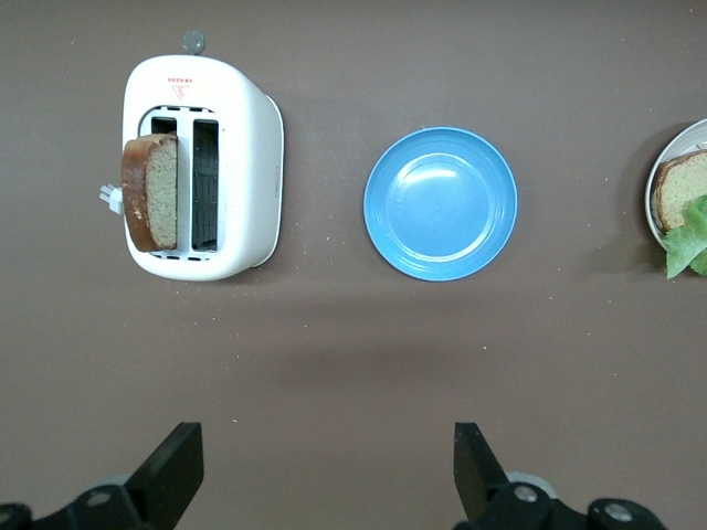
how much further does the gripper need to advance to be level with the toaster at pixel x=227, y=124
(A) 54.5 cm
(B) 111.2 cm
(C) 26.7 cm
C
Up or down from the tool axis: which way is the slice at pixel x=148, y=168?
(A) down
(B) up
B
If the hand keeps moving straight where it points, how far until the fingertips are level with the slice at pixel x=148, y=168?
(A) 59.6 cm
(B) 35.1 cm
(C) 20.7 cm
C
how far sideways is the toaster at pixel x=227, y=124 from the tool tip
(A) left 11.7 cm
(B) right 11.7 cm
A
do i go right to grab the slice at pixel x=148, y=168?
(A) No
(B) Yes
A
